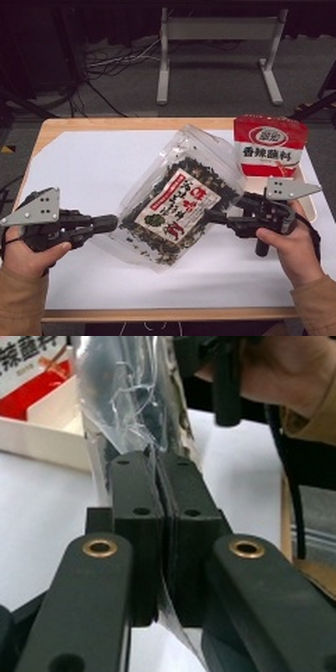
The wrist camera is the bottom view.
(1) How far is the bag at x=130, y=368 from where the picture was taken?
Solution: 139 mm
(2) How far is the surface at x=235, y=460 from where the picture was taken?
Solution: 508 mm
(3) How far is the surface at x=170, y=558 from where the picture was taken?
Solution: 91 mm
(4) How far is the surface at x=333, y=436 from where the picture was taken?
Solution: 396 mm
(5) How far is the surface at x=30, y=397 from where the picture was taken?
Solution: 454 mm
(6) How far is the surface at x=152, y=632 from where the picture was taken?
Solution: 293 mm
